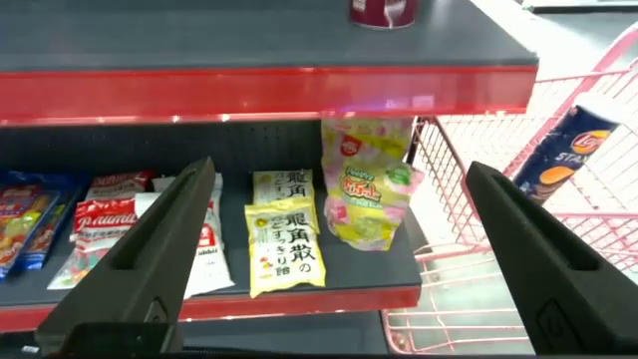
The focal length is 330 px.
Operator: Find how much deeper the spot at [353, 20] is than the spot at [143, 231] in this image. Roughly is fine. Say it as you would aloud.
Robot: Twenty-three centimetres.
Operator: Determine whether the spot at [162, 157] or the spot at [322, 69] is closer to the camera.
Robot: The spot at [322, 69].
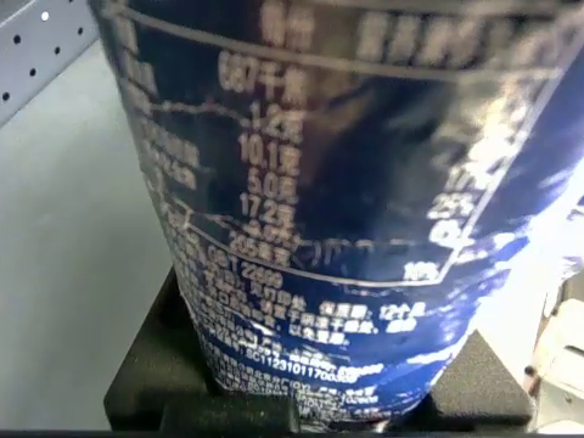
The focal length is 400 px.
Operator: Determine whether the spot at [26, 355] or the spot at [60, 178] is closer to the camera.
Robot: The spot at [26, 355].
